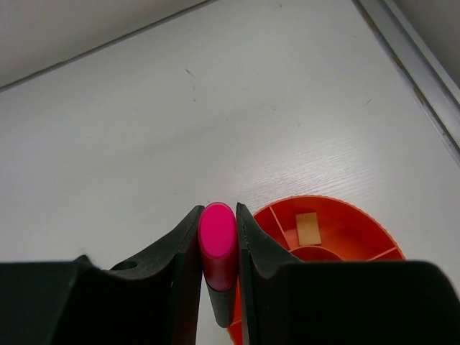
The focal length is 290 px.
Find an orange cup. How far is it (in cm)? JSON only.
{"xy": [345, 230], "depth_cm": 28.9}
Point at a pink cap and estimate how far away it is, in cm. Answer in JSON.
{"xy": [218, 240], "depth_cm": 10.0}
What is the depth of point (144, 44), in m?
0.47
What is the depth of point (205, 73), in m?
0.42
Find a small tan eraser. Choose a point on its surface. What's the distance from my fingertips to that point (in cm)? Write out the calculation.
Where the fingertips would meet: pixel (221, 211), depth ≈ 14.9 cm
Small tan eraser: pixel (309, 228), depth ≈ 28.5 cm
Ahead = object depth − fingertip depth = 28.5 − 14.9 = 13.6 cm
Right of the fingertips ≈ 8.4 cm
Down from the fingertips ≈ 3.5 cm
Distance = √(ahead² + right² + down²) = √(13.6² + 8.4² + 3.5²) = 16.4 cm
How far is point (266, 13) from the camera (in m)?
0.44
